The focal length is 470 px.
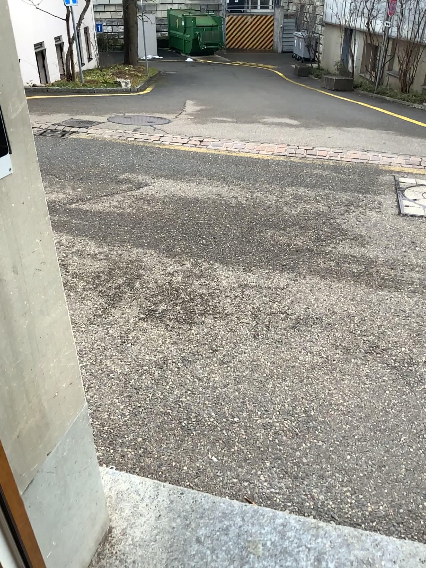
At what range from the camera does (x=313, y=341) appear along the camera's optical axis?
2576 millimetres

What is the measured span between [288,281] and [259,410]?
47.2 inches

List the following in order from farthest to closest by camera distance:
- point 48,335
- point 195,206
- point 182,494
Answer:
point 195,206, point 182,494, point 48,335

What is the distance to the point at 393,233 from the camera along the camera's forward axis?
3.87m

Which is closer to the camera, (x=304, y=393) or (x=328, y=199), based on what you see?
(x=304, y=393)

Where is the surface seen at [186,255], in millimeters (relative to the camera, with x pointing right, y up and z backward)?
(-186, 164, -3410)

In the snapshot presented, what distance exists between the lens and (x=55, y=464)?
1.12 m

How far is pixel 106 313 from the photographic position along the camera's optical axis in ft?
9.00

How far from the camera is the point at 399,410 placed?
2.15 meters

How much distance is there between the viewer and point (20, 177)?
84 centimetres

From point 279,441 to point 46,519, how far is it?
43.1 inches

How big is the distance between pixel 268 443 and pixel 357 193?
3353mm

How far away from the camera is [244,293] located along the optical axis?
299 centimetres

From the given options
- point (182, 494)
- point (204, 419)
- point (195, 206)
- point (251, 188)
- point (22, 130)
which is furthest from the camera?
point (251, 188)

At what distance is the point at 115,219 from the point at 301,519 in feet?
9.51

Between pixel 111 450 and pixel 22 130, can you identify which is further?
pixel 111 450

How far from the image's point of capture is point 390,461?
1896 mm

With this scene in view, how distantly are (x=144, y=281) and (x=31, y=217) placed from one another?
2.17m

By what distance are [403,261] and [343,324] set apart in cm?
101

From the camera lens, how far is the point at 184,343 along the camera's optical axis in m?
2.53

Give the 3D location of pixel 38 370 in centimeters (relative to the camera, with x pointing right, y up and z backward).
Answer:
(-37, -20, -99)

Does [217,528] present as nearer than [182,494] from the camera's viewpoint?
Yes

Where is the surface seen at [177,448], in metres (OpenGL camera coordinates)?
(-0.14, -0.69, -1.92)
